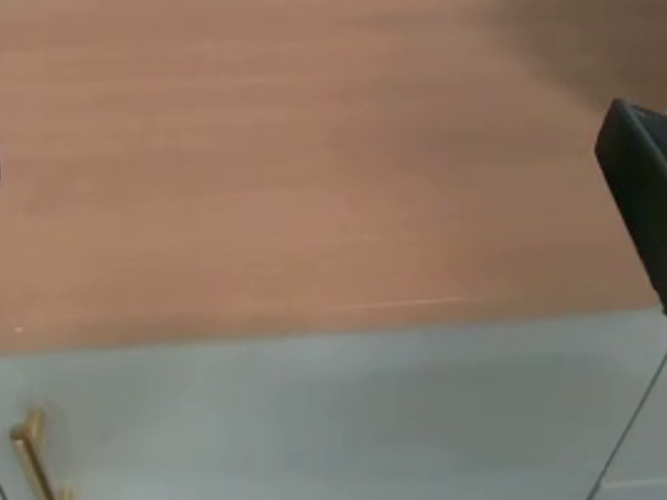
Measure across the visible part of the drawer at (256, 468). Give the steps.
True size ≈ 39.8 cm
Opposite edges: (4, 486), (614, 444)
Size in pixels = sqrt((614 - 4)^2 + (486 - 444)^2) = 611 px
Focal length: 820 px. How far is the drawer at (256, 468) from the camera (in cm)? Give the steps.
Distance from the camera = focal length * true size / size in pixels = 820 * 39.8 / 611 = 53.4 cm
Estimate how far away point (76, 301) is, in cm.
40.1
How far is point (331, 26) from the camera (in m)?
0.585
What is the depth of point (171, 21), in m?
0.589
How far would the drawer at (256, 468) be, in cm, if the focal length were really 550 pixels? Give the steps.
Distance from the camera = focal length * true size / size in pixels = 550 * 39.8 / 611 = 35.8 cm
